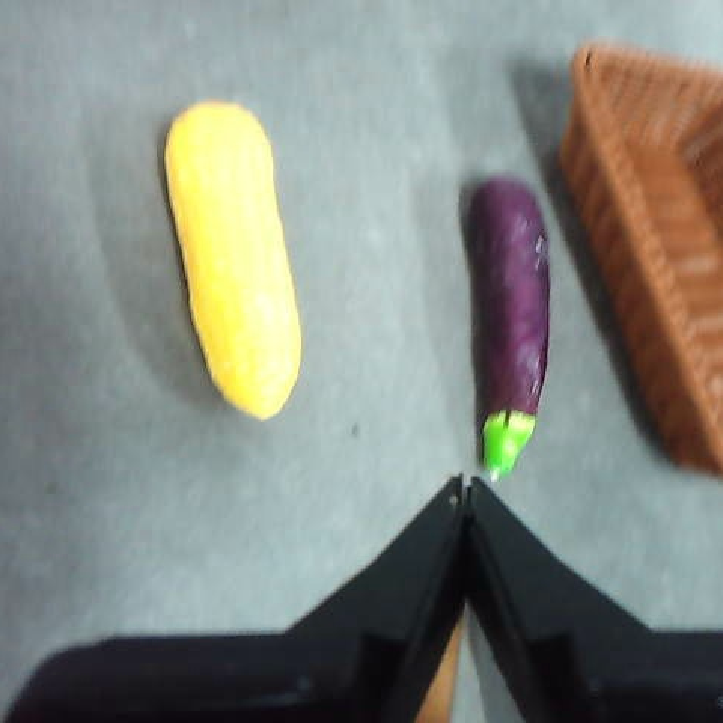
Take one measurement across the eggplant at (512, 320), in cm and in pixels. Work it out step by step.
True size ≈ 15.1 cm
Edges: (503, 177), (521, 452)
Size in the image = √((521 − 503)² + (452 − 177)²) = 276 px
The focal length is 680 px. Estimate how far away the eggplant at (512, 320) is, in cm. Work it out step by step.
Distance = focal length × true size ÷ size in the image = 680 × 15.1 ÷ 276 = 37.2 cm
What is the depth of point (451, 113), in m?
0.413
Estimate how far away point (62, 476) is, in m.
0.240
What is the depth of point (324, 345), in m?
0.313
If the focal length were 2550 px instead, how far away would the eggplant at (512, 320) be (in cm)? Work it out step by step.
Distance = focal length × true size ÷ size in the image = 2550 × 15.1 ÷ 276 = 139.5 cm
